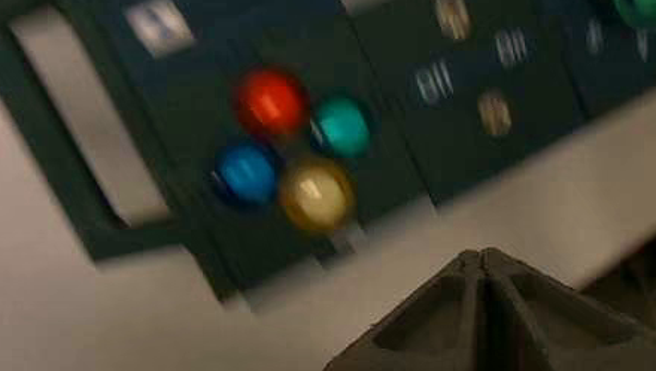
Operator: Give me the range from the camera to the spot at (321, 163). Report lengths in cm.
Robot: Approximately 31.6 cm
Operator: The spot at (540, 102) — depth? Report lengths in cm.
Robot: Approximately 33.8 cm
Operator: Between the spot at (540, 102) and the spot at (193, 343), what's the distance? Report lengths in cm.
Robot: Approximately 24.5 cm
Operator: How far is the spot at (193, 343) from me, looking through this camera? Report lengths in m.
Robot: Approximately 0.400 m
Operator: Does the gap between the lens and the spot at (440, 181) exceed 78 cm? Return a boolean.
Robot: False
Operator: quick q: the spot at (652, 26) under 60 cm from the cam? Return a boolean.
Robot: True
